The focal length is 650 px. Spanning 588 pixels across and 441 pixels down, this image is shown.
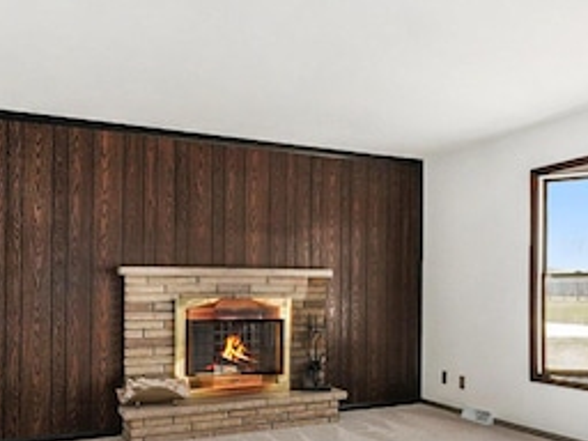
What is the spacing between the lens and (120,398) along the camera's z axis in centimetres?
518

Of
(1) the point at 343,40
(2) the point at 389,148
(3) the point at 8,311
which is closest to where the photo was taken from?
(1) the point at 343,40

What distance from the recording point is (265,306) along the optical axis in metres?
5.86

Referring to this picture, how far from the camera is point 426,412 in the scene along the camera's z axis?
601cm

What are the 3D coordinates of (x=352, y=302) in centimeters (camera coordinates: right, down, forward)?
(61, 82, 636)

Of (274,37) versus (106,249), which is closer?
(274,37)

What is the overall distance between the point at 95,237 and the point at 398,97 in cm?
267

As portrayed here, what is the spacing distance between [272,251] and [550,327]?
8.42 feet

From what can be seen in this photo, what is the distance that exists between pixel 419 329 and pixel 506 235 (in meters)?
1.59

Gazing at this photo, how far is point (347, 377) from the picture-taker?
625 centimetres

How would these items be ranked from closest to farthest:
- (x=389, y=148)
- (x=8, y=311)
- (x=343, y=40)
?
(x=343, y=40), (x=8, y=311), (x=389, y=148)

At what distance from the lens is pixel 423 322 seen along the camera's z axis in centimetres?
655

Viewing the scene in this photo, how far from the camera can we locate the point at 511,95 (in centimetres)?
446

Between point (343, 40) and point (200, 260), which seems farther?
point (200, 260)

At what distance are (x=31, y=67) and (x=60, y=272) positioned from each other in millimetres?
1707

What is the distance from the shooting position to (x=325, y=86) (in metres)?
4.45

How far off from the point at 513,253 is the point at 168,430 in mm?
3191

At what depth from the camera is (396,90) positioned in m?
4.48

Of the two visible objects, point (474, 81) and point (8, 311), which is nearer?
point (474, 81)

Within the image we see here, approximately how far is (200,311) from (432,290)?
2.35 meters

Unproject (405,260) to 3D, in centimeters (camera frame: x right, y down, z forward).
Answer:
(118, 43, 661)

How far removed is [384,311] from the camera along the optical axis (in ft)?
21.3

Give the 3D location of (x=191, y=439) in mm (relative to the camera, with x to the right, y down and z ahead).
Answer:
(-783, 1753, 5132)
